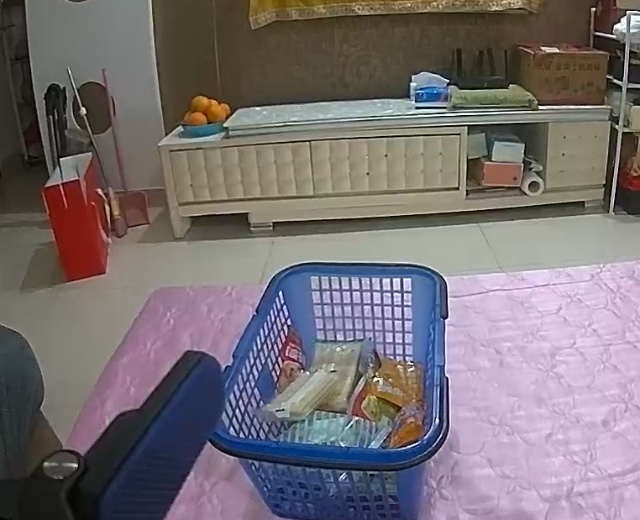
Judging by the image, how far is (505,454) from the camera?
17.33 inches

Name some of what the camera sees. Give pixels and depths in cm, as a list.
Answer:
- blue basket (346, 395): 47.5 cm
- pink-covered bench (599, 479): 38.8 cm

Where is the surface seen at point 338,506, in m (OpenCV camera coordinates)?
(0.005, 0.195, 0.376)

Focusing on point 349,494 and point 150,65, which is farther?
point 150,65

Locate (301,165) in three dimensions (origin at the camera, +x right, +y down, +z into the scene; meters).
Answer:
(-0.070, -0.329, 1.795)

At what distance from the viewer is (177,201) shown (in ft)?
6.186

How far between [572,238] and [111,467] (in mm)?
1801

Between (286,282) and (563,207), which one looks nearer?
(286,282)

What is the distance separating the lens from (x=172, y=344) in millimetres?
649

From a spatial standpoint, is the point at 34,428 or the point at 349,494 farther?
the point at 34,428

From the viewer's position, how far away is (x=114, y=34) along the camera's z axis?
6.172 feet

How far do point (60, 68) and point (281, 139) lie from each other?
3.662ft

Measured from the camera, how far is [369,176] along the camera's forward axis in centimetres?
180.5

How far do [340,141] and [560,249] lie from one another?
0.840 metres

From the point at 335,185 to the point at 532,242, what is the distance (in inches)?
28.44

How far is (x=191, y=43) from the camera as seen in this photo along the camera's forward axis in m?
1.942

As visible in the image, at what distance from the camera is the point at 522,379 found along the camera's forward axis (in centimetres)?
52.6

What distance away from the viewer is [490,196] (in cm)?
181.5
